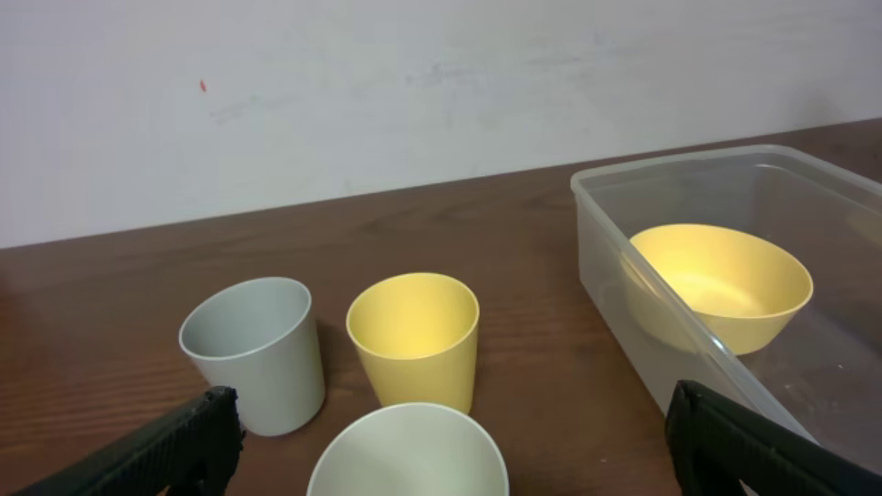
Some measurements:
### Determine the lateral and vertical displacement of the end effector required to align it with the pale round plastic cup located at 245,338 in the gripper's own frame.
5.3 in to the left, 4.6 in down.

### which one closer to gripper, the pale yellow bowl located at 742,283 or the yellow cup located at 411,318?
The yellow cup.

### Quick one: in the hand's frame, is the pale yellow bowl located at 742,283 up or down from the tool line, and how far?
4.0 in down.

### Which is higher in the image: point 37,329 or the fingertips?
Point 37,329.

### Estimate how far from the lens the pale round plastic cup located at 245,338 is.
12.0 in.

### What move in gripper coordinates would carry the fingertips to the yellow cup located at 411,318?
0.9 in to the left, 4.0 in down, 7.0 in forward.

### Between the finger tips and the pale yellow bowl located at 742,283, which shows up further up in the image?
The pale yellow bowl located at 742,283.

